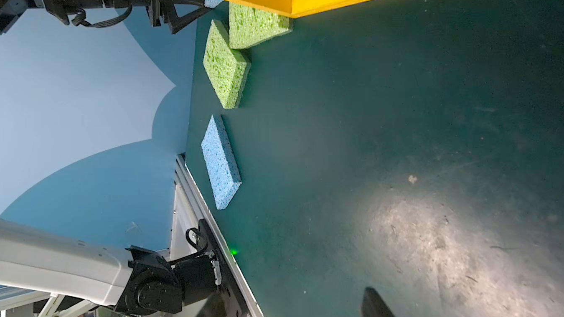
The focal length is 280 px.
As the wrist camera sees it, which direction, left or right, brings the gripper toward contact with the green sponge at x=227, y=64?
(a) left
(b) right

a

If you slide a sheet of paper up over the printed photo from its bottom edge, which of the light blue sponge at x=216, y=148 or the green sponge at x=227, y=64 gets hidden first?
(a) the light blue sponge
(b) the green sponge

a

